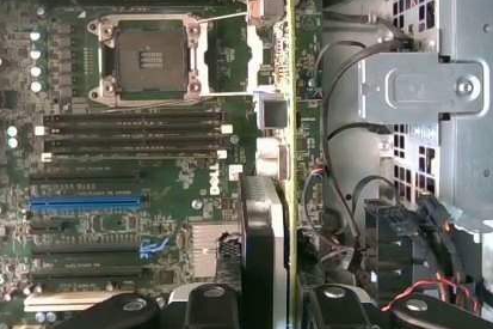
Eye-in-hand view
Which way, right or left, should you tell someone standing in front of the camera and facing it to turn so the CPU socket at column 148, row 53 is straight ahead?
right

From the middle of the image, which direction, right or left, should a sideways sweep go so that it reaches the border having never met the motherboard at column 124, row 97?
right

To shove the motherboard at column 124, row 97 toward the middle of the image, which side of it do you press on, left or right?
left

